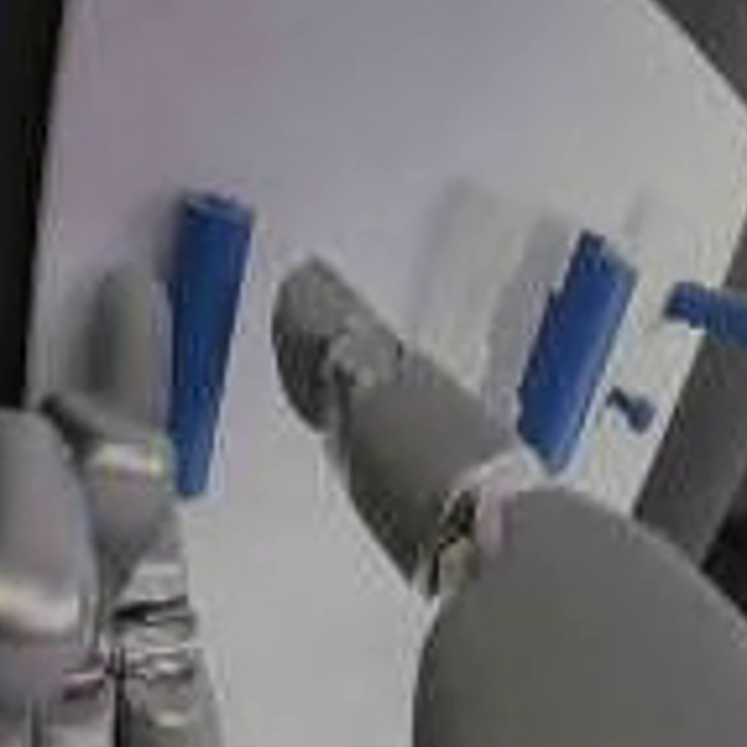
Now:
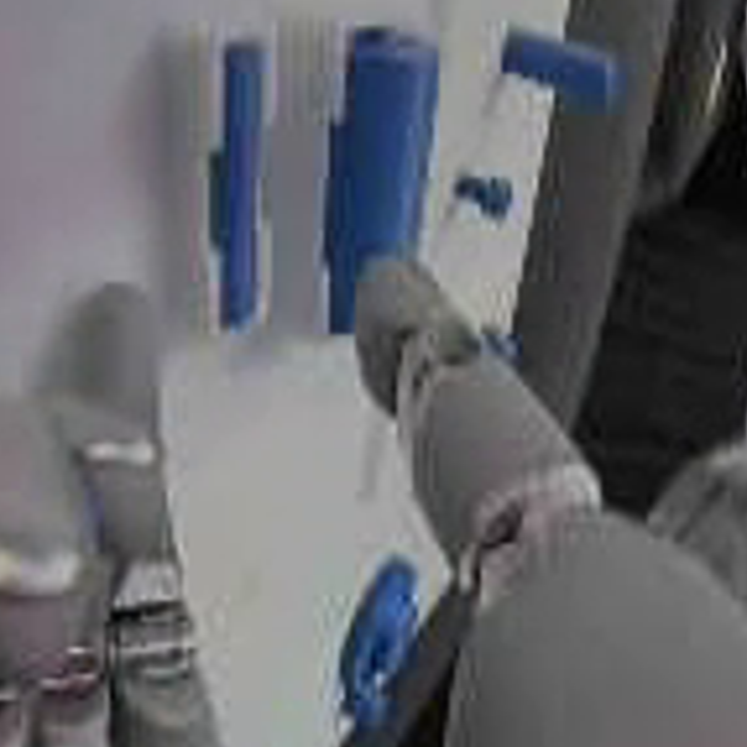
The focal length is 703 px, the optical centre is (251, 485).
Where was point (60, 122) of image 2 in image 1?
[383, 204]
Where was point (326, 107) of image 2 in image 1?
[538, 283]
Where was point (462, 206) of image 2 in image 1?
[609, 412]
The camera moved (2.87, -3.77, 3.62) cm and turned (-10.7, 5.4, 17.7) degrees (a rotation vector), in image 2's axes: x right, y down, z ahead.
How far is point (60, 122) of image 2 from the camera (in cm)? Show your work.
Same point in image 1: (383, 204)
Lens distortion: too large to triangulate
Depth by eye ≈ 11.7 cm
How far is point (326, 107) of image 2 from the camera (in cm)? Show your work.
Same point in image 1: (538, 283)
Lens distortion: too large to triangulate
Depth by eye ≈ 17.4 cm
